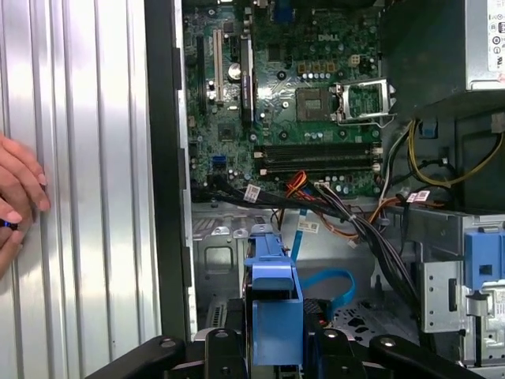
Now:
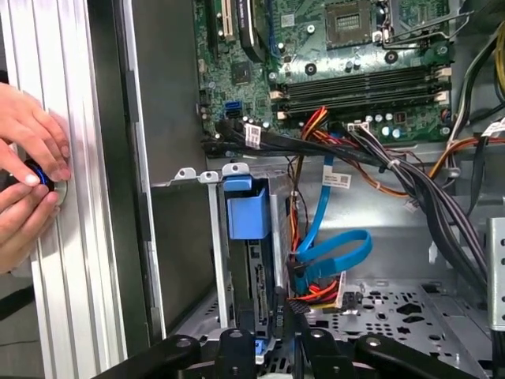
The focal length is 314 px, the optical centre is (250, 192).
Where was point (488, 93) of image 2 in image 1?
[402, 165]
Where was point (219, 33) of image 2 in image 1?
[209, 97]
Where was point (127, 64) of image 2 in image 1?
[178, 142]
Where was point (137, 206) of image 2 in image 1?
[182, 258]
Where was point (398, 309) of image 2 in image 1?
[348, 323]
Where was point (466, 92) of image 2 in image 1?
[390, 164]
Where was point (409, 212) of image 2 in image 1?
[351, 248]
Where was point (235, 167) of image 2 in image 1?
[262, 227]
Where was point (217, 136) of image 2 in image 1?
[205, 184]
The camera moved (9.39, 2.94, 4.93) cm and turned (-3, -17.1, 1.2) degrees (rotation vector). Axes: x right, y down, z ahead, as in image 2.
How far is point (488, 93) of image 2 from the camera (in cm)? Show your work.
Same point in image 1: (402, 165)
Lens distortion: small
Corrected for the turn = (402, 165) rotated by (3, 17.1, -1.2) degrees = (543, 135)
Parallax in x = 543 - 488 = 55 px
Pixels from centre = 543 - 250 = 293 px
Depth = (focal length * move right - pixels from centre * move ahead) / parallax = (314 * 9.39 - 293 * 4.93) / 55 = (2948.46 - 1444.49) / 55 = 1503.97 / 55 = 27.3 cm
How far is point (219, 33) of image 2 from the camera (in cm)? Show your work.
Same point in image 1: (209, 97)
Lens distortion: small
Corrected for the turn = (209, 97) rotated by (3, 17.1, -1.2) degrees = (301, 78)
Parallax in x = 301 - 219 = 82 px
Pixels from centre = 301 - 250 = 51 px
Depth = (focal length * move right - pixels from centre * move ahead) / parallax = (314 * 9.39 - 51 * 4.93) / 82 = (2948.46 - 251.43) / 82 = 2697.03 / 82 = 32.9 cm
